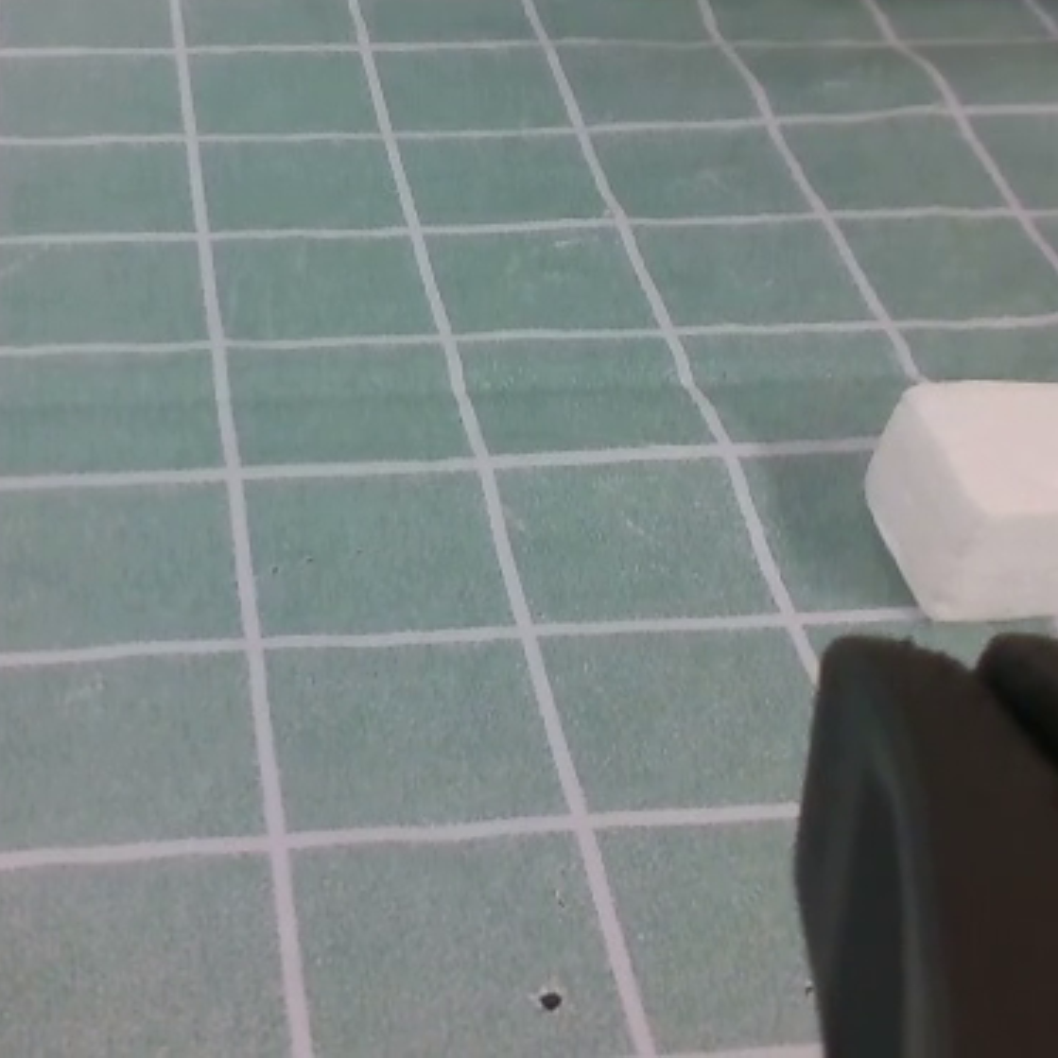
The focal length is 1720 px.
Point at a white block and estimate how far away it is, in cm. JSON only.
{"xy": [1005, 500], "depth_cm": 28.9}
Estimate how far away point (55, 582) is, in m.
0.303
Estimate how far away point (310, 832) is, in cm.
26.7
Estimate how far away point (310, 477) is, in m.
0.324
